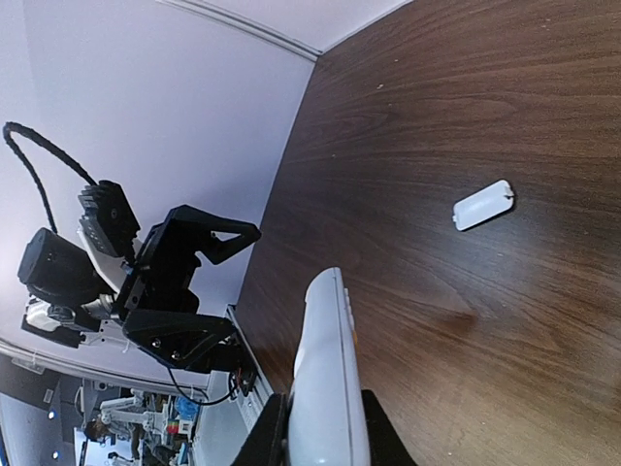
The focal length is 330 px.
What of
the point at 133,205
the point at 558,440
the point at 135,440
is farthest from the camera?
the point at 135,440

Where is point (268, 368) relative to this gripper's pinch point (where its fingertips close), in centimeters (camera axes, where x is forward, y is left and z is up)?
(46.1, 8.6, -19.2)

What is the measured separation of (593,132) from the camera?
0.177 m

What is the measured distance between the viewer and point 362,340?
14.10 inches

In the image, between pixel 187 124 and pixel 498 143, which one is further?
pixel 187 124

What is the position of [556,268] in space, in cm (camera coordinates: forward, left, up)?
(19.0, -17.2, -2.7)

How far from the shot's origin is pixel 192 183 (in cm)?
76.1

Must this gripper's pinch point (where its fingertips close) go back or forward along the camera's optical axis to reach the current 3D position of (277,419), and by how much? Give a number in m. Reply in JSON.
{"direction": "back", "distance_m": 0.018}

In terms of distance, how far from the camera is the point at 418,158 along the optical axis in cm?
35.5

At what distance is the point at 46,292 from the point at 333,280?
25.6 centimetres

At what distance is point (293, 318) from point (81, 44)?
81.6cm

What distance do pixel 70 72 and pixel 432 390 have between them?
36.87 inches

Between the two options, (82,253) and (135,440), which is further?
(135,440)

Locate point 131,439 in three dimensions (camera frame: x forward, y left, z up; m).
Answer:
(2.666, 1.975, -2.239)

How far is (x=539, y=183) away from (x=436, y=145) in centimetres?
13.8

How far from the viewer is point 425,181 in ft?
1.103

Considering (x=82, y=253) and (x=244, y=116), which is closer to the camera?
(x=82, y=253)

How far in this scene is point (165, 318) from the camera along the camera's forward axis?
204 millimetres

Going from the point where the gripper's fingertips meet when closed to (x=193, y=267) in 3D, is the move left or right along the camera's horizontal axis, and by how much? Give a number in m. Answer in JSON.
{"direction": "left", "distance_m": 0.119}

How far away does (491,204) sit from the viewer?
9.92 inches

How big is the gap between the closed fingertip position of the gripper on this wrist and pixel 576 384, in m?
0.184

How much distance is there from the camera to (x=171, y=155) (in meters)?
0.731

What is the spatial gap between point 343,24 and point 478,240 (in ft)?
2.064

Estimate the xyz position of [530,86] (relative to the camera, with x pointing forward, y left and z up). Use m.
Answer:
(0.234, -0.195, 0.130)

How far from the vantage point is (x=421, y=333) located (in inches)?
11.30

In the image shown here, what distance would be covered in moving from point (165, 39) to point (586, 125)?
862 mm

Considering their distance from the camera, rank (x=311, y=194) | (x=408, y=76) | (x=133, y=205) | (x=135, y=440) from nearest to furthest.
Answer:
1. (x=408, y=76)
2. (x=311, y=194)
3. (x=133, y=205)
4. (x=135, y=440)
